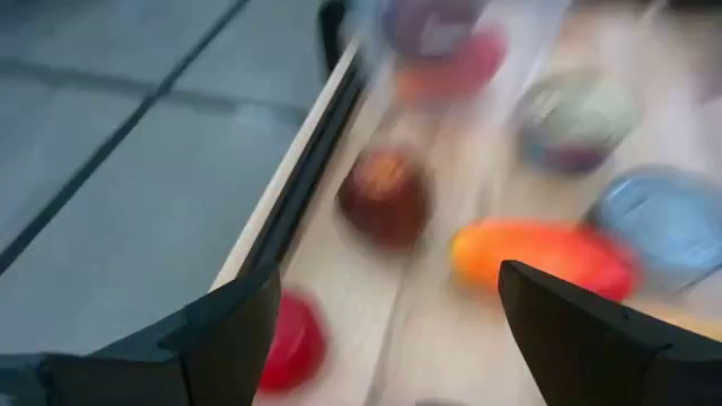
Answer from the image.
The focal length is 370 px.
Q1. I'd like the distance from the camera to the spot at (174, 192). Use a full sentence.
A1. Relative to the camera, the spot at (174, 192) sits at a depth of 4.8 ft.

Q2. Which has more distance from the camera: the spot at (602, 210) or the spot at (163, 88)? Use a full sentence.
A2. When the spot at (163, 88) and the spot at (602, 210) are compared by camera distance, the farther is the spot at (163, 88).

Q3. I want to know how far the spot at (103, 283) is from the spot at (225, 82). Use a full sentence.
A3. From the spot at (103, 283) to the spot at (225, 82) it is 3.6 ft.

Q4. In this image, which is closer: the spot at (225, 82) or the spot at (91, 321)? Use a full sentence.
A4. Of the spot at (91, 321) and the spot at (225, 82), the one nearer the lens is the spot at (91, 321).

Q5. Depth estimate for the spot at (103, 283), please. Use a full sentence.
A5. The distance from the camera to the spot at (103, 283) is 4.1 ft.

